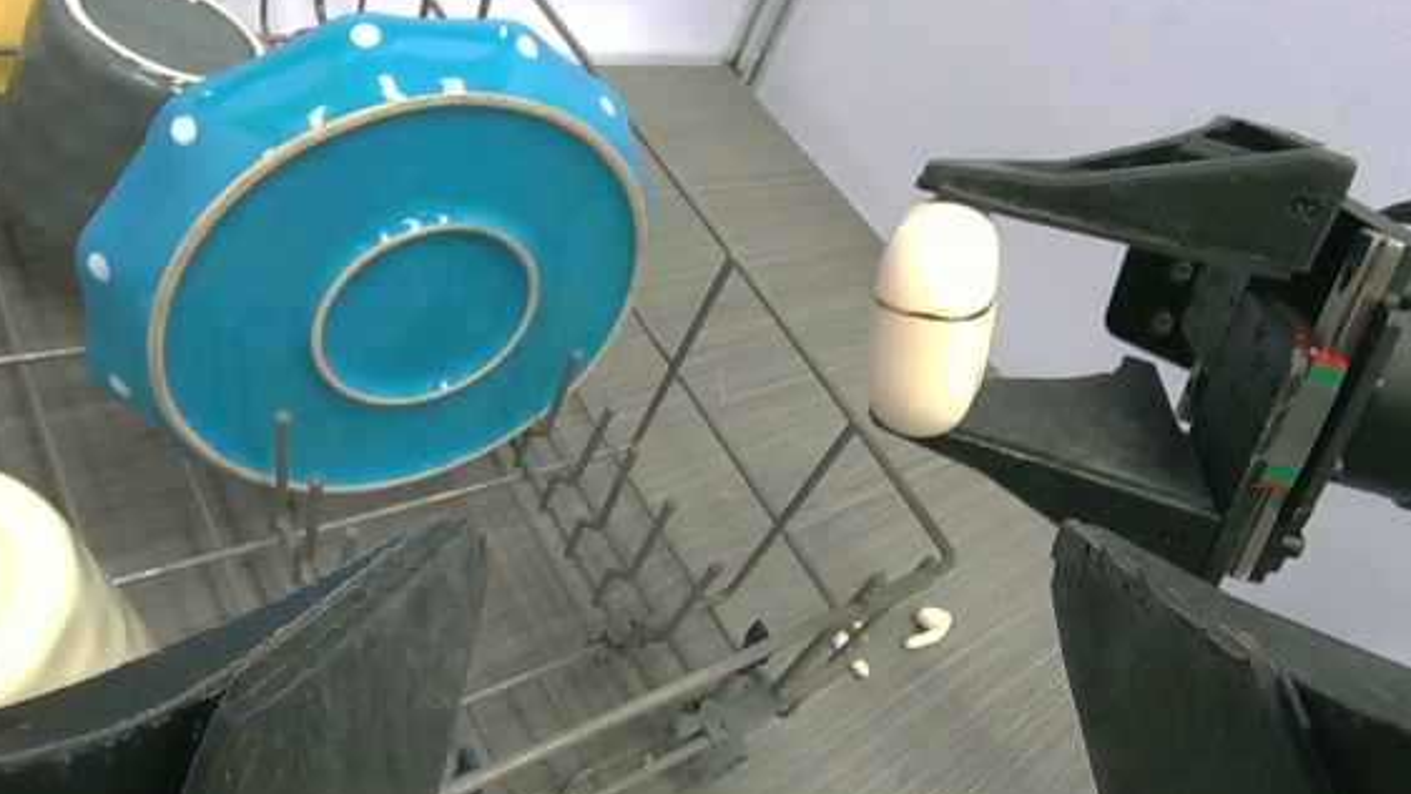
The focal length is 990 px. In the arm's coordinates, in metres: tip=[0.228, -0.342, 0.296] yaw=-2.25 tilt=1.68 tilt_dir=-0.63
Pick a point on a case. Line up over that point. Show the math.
Case: pixel (937, 317)
Spot straight below the gripper: below the picture
Gap right in the picture ≈ 0.026 m
Gap up in the picture ≈ 0.052 m
Picture right, in the arm's axes = (cos(yaw), sin(yaw)) = (cos(-2.25), sin(-2.25)) = (-0.628, -0.778)
Picture up, in the arm's axes = (-sin(yaw), cos(yaw)) = (0.778, -0.628)
Move = gap right × picture right + gap up × picture up = 0.026 × (-0.628, -0.778) + 0.052 × (0.778, -0.628) = (0.024, -0.053) m
Target = tip + move = (0.228, -0.342) + (0.024, -0.053) = (0.252, -0.395) m
Distance to move = √(0.024² + (-0.053)²) = 0.058 m
Lined up before the move (within 0.02 m)? 0.058 ≥ 0.02, so no
